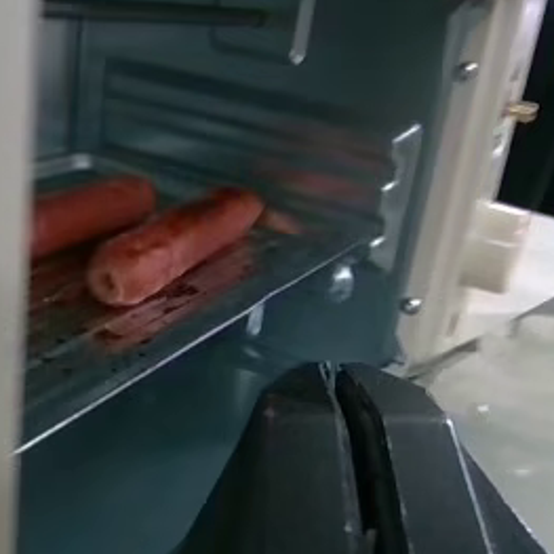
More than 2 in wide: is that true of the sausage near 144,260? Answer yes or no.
no
